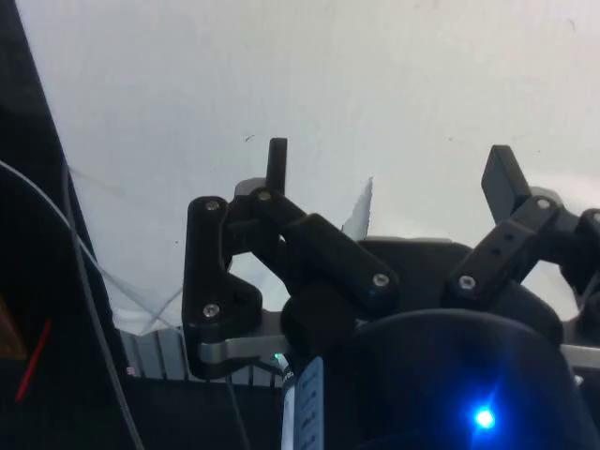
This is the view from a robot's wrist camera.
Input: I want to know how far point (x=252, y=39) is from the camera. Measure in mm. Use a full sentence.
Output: Point (x=252, y=39) sits 564 millimeters from the camera.
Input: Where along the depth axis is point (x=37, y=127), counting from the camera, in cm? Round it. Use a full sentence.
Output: From where the picture was taken, point (x=37, y=127) is about 91 centimeters away.
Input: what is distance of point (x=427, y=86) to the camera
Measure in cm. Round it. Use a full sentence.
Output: From the lens, point (x=427, y=86) is about 59 centimeters away.
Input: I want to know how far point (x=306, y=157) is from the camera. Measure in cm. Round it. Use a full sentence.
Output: The camera sees point (x=306, y=157) at a depth of 66 centimeters.
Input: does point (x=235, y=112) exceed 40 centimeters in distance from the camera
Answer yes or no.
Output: Yes
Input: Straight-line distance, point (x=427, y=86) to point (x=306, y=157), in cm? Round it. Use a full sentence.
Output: In the real scene, point (x=427, y=86) and point (x=306, y=157) are separated by 16 centimeters, point to point.
